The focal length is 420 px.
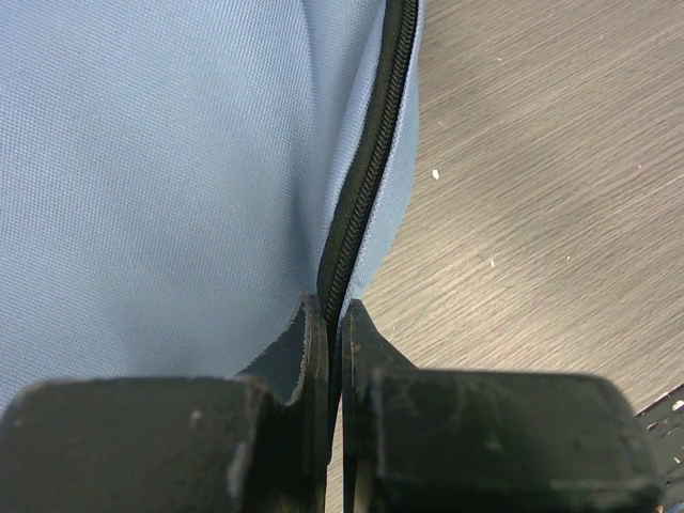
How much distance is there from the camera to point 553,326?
0.249 m

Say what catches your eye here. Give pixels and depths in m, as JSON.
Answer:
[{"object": "dark zipper", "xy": [369, 160], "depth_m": 0.131}]

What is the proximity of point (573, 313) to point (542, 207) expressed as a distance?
0.067 metres

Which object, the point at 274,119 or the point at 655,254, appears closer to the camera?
the point at 274,119

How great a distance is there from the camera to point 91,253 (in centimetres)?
17.5

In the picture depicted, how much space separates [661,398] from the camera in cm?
25.8

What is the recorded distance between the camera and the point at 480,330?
0.797 ft

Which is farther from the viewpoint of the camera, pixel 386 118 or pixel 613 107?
pixel 613 107

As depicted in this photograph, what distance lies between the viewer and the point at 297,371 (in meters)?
0.084

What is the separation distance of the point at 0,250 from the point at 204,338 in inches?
3.53

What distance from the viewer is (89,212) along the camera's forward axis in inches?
6.82

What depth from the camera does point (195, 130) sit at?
17.6 cm

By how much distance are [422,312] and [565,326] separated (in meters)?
0.090

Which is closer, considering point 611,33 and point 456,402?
point 456,402

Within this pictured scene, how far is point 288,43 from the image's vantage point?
0.577 ft

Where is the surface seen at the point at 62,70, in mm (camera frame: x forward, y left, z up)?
(167, 113, 76)

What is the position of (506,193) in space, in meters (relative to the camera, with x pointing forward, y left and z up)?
(0.247, -0.096, 0.038)

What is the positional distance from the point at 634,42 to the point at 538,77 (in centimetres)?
7.1
